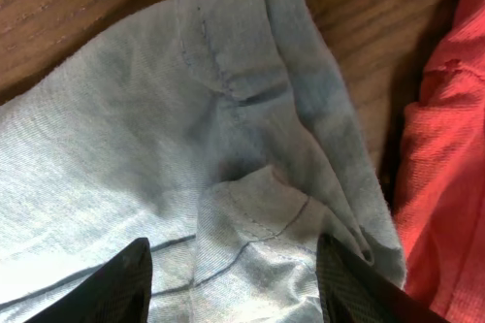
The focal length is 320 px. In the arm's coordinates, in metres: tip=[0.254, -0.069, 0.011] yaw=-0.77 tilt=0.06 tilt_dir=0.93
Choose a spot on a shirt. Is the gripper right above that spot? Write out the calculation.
Shirt: at (119, 148)
Going straight down, the gripper lands at: (231, 250)
Gap right in the picture ≈ -0.036 m
Gap up in the picture ≈ 0.031 m
Picture right, in the arm's axes = (cos(yaw), sin(yaw)) = (cos(-0.77), sin(-0.77)) = (0.718, -0.696)
Picture up, in the arm's axes = (-sin(yaw), cos(yaw)) = (0.696, 0.718)
Move = gap right × picture right + gap up × picture up = -0.036 × (0.718, -0.696) + 0.031 × (0.696, 0.718) = (-0.004, 0.047) m
Target = tip + move = (0.254, -0.069) + (-0.004, 0.047) = (0.250, -0.022) m
Distance to move = √((-0.004)² + 0.047²) = 0.047 m
Lined up (within 0.02 m)? 0.047 ≥ 0.02, so no
